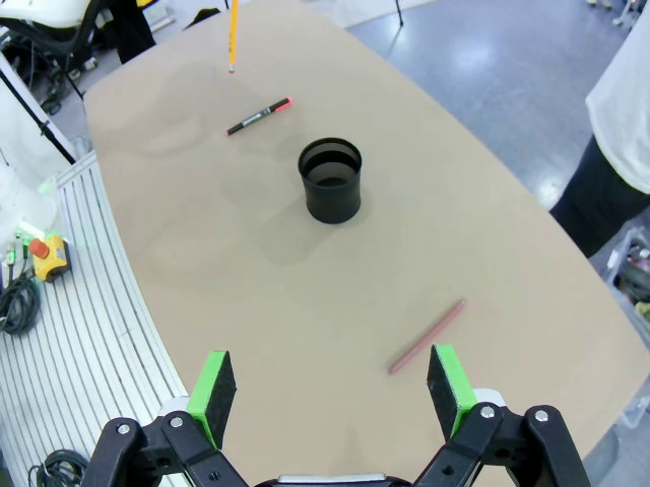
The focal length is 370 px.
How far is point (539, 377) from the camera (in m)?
0.43
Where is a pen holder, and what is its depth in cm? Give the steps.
Pixel: (330, 161)
Edge pixels: (330, 138), (330, 223)
Apparent size = 223 - 138 = 85 px
Actual size ≈ 12.2 cm
Distance from the camera = focal length × actual size / apparent size = 370 × 12.2 / 85 = 53.1 cm
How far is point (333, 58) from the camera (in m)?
0.69
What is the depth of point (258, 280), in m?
0.51
